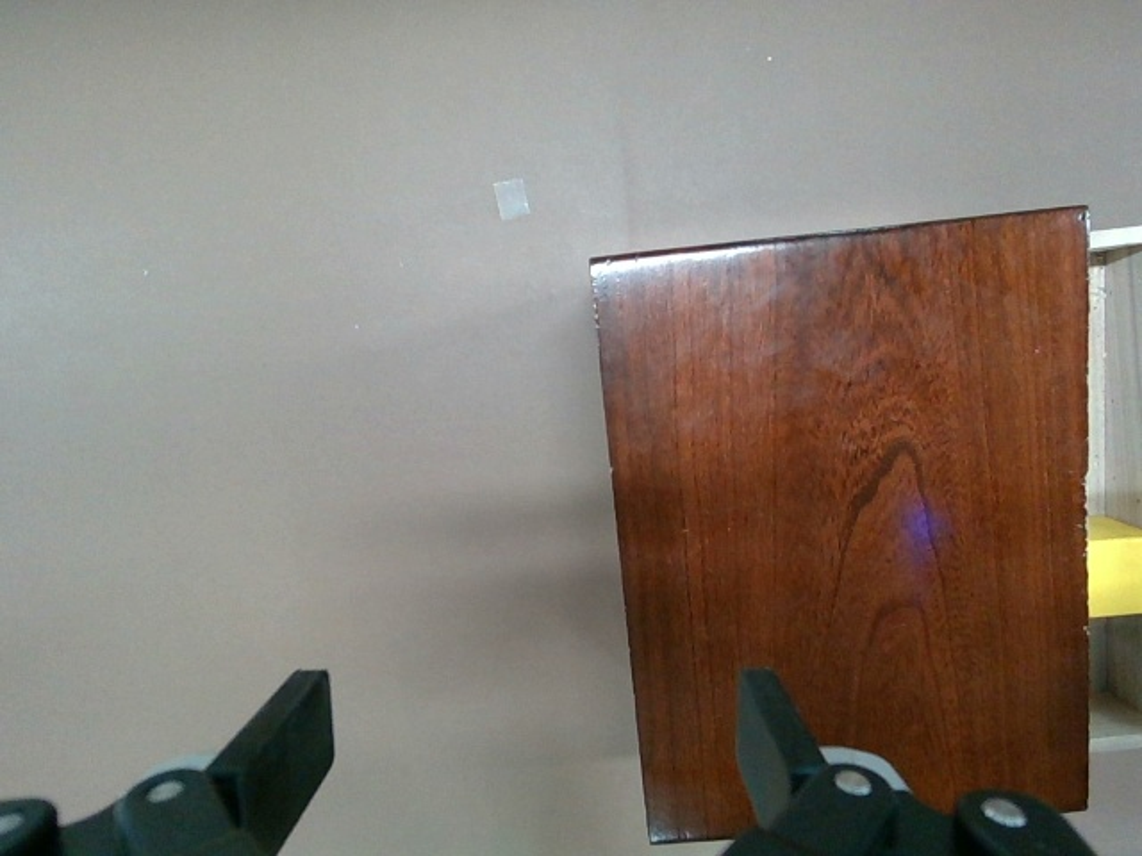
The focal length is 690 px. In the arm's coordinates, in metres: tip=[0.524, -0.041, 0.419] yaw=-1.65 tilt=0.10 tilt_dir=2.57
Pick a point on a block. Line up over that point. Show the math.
Block: at (1114, 567)
Spot straight below the gripper: (587, 422)
Offset right in the picture ≈ 0.315 m
Offset up in the picture ≈ -0.061 m
Picture right, in the arm's axes = (cos(yaw), sin(yaw)) = (cos(-1.65), sin(-1.65)) = (-0.079, -0.997)
Picture up, in the arm's axes = (-sin(yaw), cos(yaw)) = (0.997, -0.079)
Move = offset right × picture right + offset up × picture up = 0.315 × (-0.079, -0.997) + (-0.061) × (0.997, -0.079) = (-0.086, -0.309) m
New position = tip + move = (0.524, -0.041) + (-0.086, -0.309) = (0.438, -0.350) m
Length of the move = √((-0.086)² + (-0.309)²) = 0.321 m
Lined up already (within 0.02 m)? 0.321 ≥ 0.02, so no
